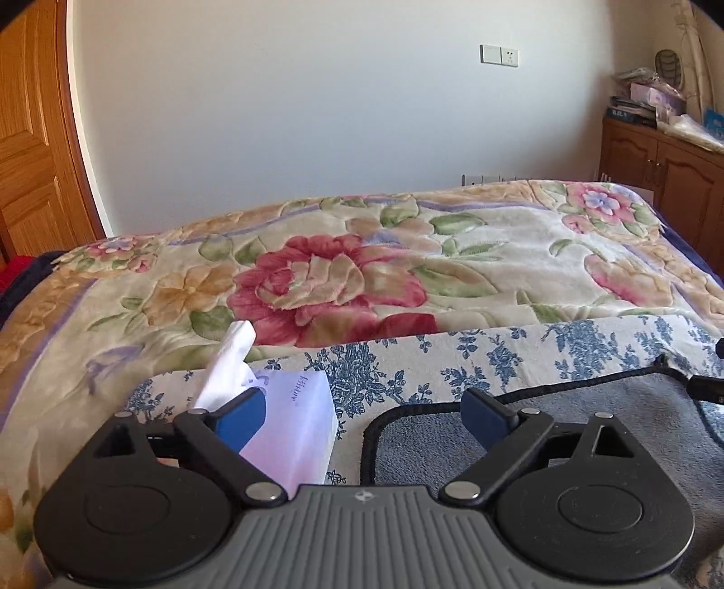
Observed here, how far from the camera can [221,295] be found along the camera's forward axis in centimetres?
43.7

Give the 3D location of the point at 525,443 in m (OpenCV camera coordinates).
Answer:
(0.042, 0.034, 0.078)

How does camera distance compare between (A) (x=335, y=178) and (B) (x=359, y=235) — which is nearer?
(B) (x=359, y=235)

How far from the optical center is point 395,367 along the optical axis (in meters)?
0.279

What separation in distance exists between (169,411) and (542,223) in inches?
23.93

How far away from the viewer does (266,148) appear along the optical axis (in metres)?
1.212

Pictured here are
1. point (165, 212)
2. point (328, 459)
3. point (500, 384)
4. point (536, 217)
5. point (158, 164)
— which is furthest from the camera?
point (165, 212)

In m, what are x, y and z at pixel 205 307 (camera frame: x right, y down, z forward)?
(-0.214, -0.008, 0.415)

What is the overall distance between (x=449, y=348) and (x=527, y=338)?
7.6cm

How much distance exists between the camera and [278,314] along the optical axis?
1.285 ft

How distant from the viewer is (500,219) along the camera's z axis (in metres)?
0.546

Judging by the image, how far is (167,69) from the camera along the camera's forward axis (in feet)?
3.042

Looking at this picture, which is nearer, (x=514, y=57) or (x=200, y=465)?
(x=200, y=465)

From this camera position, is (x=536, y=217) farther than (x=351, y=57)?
No

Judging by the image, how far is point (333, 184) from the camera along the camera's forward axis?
132.8 centimetres

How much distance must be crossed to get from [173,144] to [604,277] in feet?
5.062

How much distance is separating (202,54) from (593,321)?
1504mm

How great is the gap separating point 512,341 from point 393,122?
1.193 metres

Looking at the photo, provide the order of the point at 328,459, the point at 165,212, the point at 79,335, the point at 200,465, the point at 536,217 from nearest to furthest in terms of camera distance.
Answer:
the point at 200,465, the point at 328,459, the point at 79,335, the point at 536,217, the point at 165,212

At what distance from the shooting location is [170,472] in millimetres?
60

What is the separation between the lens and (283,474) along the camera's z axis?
0.491 ft

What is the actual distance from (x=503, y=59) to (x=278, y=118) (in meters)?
0.960

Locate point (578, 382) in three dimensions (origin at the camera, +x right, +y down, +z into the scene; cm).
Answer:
(17.5, 5.6, 23.4)
